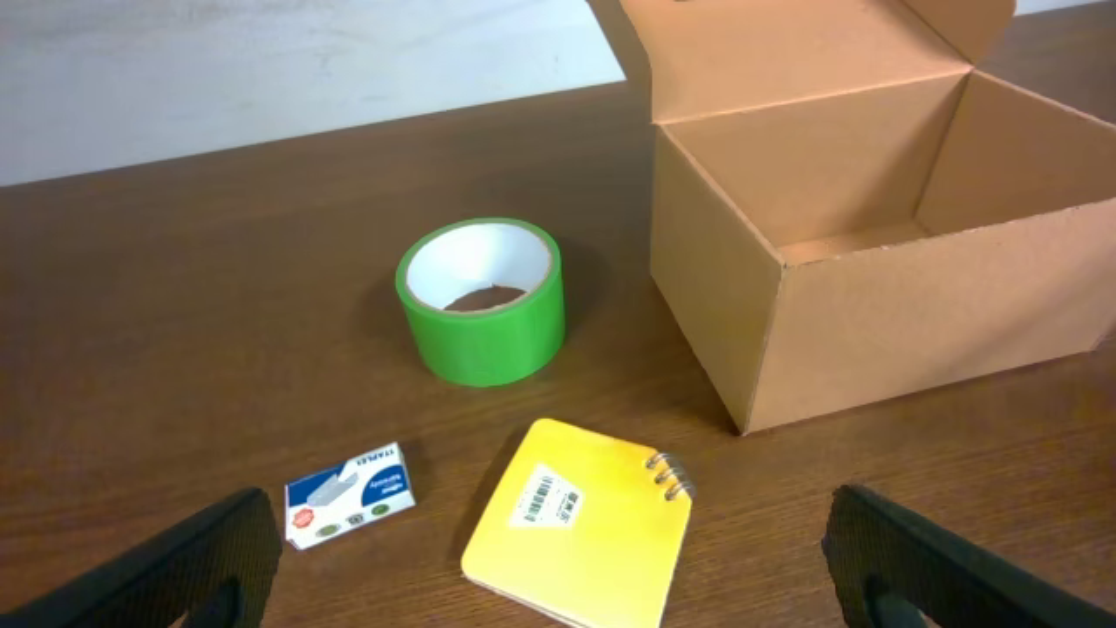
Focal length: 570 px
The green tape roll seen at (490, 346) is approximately 8.0 centimetres in width.
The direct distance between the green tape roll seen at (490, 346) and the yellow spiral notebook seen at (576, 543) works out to 10.5 centimetres.
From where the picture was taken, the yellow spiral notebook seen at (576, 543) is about 22.4 centimetres away.
